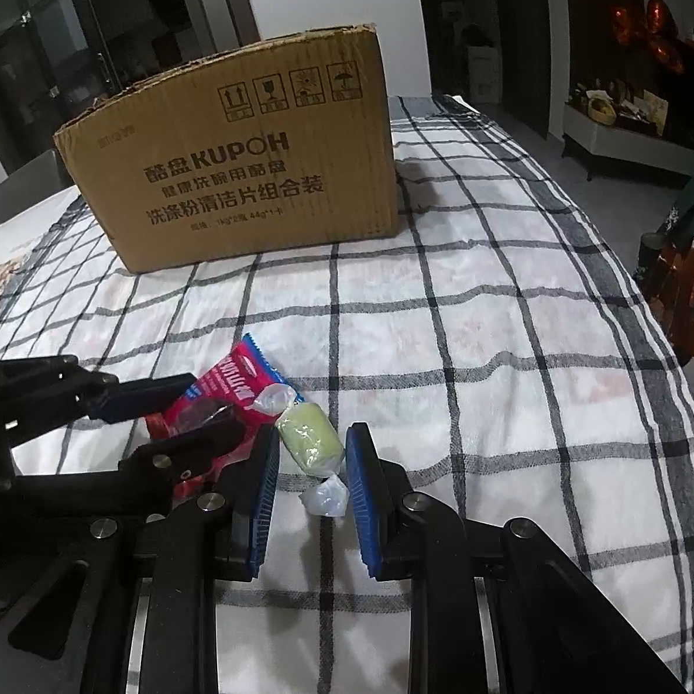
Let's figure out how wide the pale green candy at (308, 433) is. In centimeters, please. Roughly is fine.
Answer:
2 centimeters
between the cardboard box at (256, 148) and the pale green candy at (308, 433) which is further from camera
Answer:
the cardboard box
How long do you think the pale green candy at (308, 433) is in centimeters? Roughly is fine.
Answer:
3 centimeters
